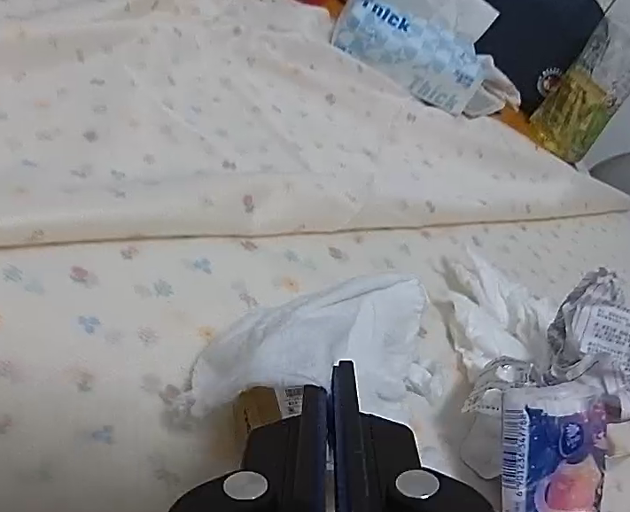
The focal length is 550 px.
The camera's distance to point (320, 155) comes out to 322 millimetres.
Looking through the camera, the tissue box @ (412, 51) is about 449 millimetres away.
The estimated depth of the navy bag @ (528, 2) from the camera is 601 millimetres.
Between point (454, 472) and point (13, 1), the one lying at greater depth is point (13, 1).
The 3D distance between the tissue box @ (412, 51) and the navy bag @ (528, 2) comes to 280 millimetres.
From point (454, 472) to point (13, 1) it is 376 millimetres.
The distance from the camera to point (543, 486) is 169 millimetres.
The range from the camera to point (519, 325) is 269 millimetres.
